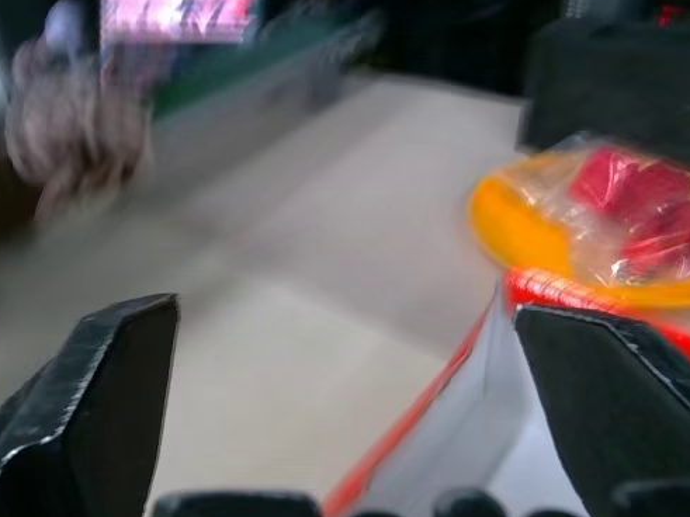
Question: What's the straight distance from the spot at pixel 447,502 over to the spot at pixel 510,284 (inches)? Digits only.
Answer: 7.5

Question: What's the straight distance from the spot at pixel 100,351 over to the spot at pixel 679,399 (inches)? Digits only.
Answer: 2.7

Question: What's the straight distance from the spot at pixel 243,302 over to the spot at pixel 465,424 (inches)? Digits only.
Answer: 6.5

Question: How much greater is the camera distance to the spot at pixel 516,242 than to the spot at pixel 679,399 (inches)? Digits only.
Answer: 12.7

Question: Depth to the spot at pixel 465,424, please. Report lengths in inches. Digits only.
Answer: 9.6

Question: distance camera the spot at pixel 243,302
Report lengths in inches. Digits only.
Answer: 13.8

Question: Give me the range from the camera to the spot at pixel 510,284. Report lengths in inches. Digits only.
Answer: 9.2

